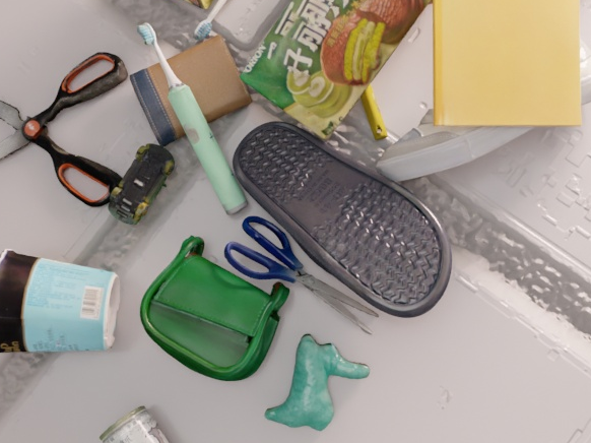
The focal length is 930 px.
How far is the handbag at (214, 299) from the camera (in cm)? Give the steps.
Edges: (152, 282), (270, 347)
True size across the view ≈ 13.7 cm
Size in pixels = √((270 − 152)² + (347 − 282)²) = 135 px
Distance = focal length × true size ÷ size in pixels = 930 × 13.7 ÷ 135 = 94.4 cm
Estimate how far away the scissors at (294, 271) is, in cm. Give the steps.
Edges: (228, 242), (376, 317)
True size across the view ≈ 16.9 cm
Size in pixels = √((376 − 228)² + (317 − 242)²) = 166 px
Distance = focal length × true size ÷ size in pixels = 930 × 16.9 ÷ 166 = 94.7 cm
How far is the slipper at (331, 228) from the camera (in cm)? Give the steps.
Edges: (243, 137), (444, 292)
True size across the view ≈ 25.5 cm
Size in pixels = √((444 − 243)² + (292 − 137)²) = 254 px
Distance = focal length × true size ÷ size in pixels = 930 × 25.5 ÷ 254 = 93.4 cm
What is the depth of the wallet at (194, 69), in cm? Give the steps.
Edges: (143, 112), (237, 67)
True size across the view ≈ 11.5 cm
Size in pixels = √((237 − 143)² + (112 − 67)²) = 104 px
Distance = focal length × true size ÷ size in pixels = 930 × 11.5 ÷ 104 = 102.8 cm
